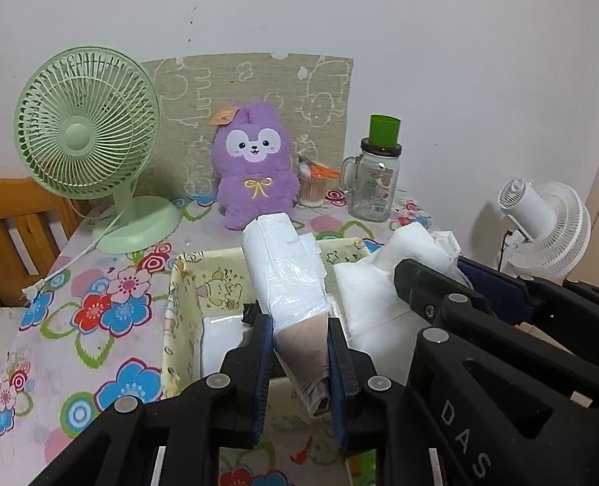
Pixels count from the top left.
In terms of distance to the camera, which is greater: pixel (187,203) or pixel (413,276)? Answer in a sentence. I'd go with pixel (187,203).
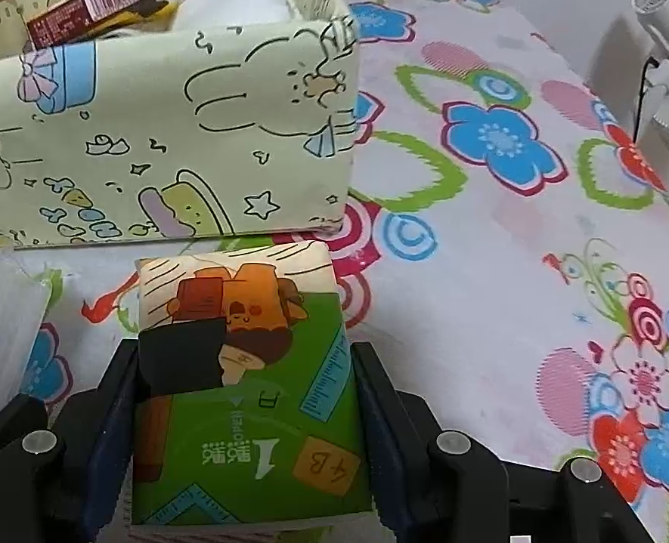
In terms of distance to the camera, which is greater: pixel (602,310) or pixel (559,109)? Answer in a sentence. I'd go with pixel (559,109).
